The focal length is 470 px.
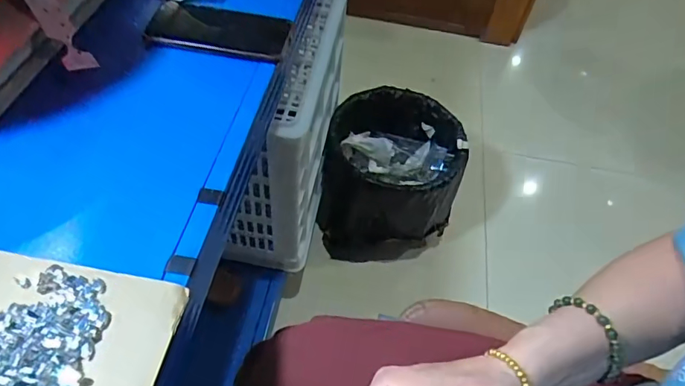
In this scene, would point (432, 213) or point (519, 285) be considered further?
point (519, 285)

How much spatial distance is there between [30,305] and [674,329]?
45.8cm

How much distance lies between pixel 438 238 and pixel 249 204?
509 mm

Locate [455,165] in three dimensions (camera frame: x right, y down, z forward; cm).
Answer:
(23.0, -5.7, 95.2)

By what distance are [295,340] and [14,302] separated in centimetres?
25.1

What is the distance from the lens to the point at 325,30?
2.799 ft

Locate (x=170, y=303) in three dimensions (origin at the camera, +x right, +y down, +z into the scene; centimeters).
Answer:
(-13.1, 8.4, 35.5)

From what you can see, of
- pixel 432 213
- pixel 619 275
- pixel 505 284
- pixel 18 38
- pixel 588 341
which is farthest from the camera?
pixel 505 284

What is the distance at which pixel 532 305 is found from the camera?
5.353 ft

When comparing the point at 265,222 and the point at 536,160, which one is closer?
the point at 265,222

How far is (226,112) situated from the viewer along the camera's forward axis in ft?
1.88

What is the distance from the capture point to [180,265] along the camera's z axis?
37.9cm

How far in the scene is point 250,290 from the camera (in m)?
0.90

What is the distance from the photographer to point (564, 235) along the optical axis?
5.098 ft

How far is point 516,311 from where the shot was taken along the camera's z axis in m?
1.63

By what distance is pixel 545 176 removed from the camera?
1.44 meters

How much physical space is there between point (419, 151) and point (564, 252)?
2.696ft

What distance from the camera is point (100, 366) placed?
325mm

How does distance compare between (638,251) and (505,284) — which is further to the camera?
(505,284)

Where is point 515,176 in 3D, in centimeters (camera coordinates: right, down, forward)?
(52.1, -5.0, 140.5)

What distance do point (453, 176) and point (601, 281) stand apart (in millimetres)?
598

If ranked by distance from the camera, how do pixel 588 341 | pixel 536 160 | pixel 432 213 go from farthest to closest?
pixel 536 160, pixel 432 213, pixel 588 341

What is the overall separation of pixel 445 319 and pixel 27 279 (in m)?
0.41
